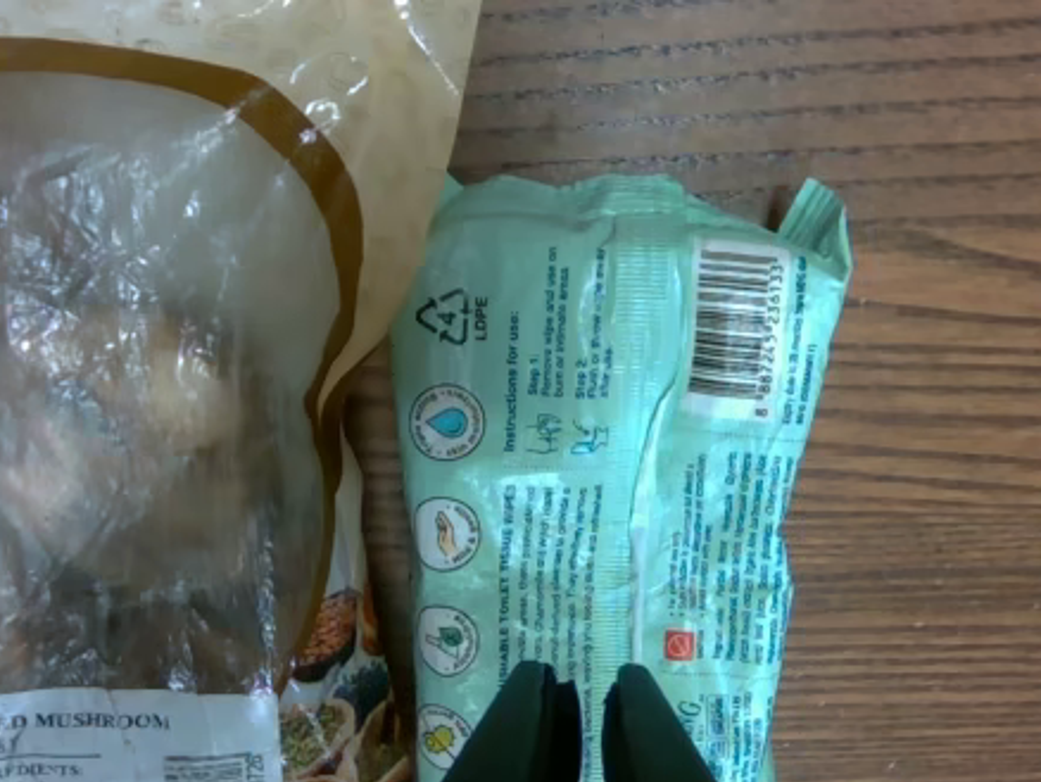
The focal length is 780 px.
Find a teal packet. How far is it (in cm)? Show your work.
Location: (616, 322)
Opposite edges: (406, 497), (786, 510)
Size in pixels = √((786 − 406)² + (510 − 497)²) = 380 px
True size ≈ 6.4 cm
Depth = focal length × true size ÷ size in pixels = 780 × 6.4 ÷ 380 = 13.1 cm
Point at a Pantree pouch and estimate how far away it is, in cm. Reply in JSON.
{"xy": [131, 177], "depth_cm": 10.6}
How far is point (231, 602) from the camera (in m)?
0.12
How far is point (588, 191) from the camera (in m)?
0.14
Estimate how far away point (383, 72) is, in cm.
11.3
